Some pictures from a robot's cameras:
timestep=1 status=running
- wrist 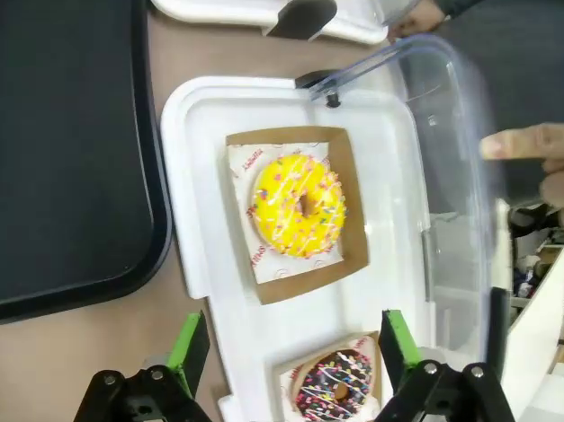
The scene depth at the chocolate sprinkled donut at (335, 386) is twenty-eight centimetres.
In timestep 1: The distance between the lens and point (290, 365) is twenty-eight centimetres.
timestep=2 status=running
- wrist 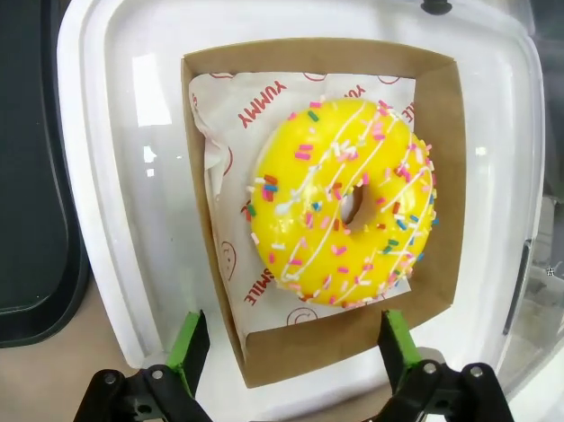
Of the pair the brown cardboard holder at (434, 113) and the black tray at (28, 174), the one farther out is the brown cardboard holder.
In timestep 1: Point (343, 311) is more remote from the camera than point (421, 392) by twenty-six centimetres.
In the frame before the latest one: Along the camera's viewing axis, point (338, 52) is thirty-six centimetres out.
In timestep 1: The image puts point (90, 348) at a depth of twenty-one centimetres.
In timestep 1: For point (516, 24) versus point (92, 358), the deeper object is point (516, 24).
